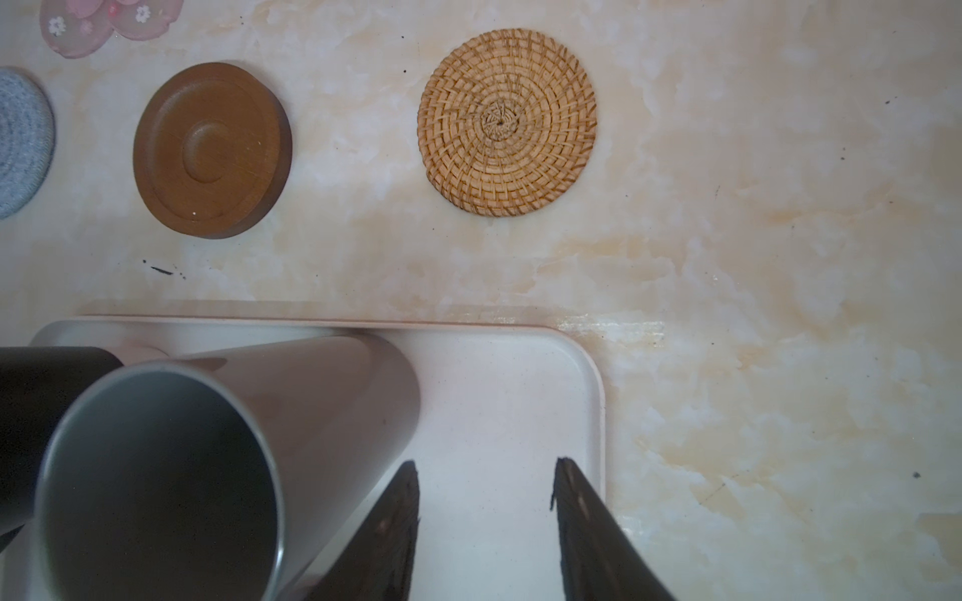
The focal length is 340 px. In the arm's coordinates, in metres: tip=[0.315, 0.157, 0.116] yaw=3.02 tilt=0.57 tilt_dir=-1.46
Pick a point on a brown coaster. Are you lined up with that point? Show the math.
Brown coaster: pixel (212, 140)
Going straight down, the gripper lands at: (507, 397)
Error right in the picture ≈ -0.196 m
Error up in the picture ≈ 0.154 m
Picture right, in the arm's axes = (cos(yaw), sin(yaw)) = (cos(3.02), sin(3.02)) = (-0.993, 0.121)
Picture up, in the arm's axes = (-sin(yaw), cos(yaw)) = (-0.121, -0.993)
Move = error right × picture right + error up × picture up = -0.196 × (-0.993, 0.121) + 0.154 × (-0.121, -0.993) = (0.176, -0.177) m
New position = tip + move = (0.315, 0.157) + (0.176, -0.177) = (0.491, -0.020) m
Distance to move = √(0.176² + (-0.177)²) = 0.250 m
Lined up (within 0.02 m)? 0.250 ≥ 0.02, so no
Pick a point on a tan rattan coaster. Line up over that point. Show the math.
Tan rattan coaster: pixel (505, 113)
Going straight down, the gripper lands at: (507, 397)
Error right in the picture ≈ 0.000 m
Error up in the picture ≈ 0.156 m
Picture right, in the arm's axes = (cos(yaw), sin(yaw)) = (cos(3.02), sin(3.02)) = (-0.993, 0.121)
Picture up, in the arm's axes = (-sin(yaw), cos(yaw)) = (-0.121, -0.993)
Move = error right × picture right + error up × picture up = 0.000 × (-0.993, 0.121) + 0.156 × (-0.121, -0.993) = (-0.019, -0.155) m
New position = tip + move = (0.315, 0.157) + (-0.019, -0.155) = (0.296, 0.002) m
Distance to move = √((-0.019)² + (-0.155)²) = 0.156 m
Lined up before the move (within 0.02 m)? 0.156 ≥ 0.02, so no
